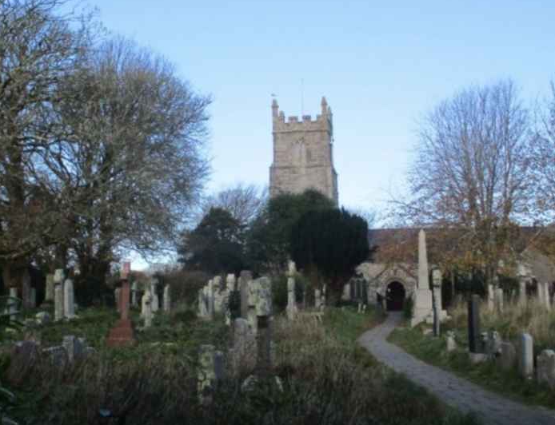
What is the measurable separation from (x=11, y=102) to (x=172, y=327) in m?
6.96

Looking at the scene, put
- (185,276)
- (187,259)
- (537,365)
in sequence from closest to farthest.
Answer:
(537,365)
(185,276)
(187,259)

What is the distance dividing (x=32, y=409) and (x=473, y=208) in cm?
2837

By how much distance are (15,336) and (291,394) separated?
5.46 m

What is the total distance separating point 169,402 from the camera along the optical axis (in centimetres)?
656

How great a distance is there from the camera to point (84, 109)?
77.6 ft

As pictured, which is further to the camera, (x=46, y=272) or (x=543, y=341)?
(x=46, y=272)

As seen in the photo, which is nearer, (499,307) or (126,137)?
(499,307)

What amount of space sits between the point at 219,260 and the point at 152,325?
33282 millimetres

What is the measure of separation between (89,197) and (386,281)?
37.3m

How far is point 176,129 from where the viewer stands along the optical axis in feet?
104

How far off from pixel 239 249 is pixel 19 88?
36911 millimetres

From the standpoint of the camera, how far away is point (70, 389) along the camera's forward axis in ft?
21.4

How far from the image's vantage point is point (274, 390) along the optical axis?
7.18 metres

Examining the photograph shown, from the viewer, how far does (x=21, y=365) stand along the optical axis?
760 centimetres

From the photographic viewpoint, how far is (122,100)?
2891 cm

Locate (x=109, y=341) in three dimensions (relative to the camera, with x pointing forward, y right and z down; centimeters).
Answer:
(1561, -337, 258)

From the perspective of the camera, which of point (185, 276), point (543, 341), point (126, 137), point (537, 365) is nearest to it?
point (537, 365)

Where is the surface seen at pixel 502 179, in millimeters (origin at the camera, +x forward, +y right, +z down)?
(31510, 9134, -1346)

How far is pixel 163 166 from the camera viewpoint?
28711 millimetres

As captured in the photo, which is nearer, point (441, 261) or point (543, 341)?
point (543, 341)

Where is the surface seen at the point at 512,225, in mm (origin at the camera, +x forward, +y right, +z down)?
(30915, 9344, 525)

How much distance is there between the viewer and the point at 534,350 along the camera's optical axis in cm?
1297
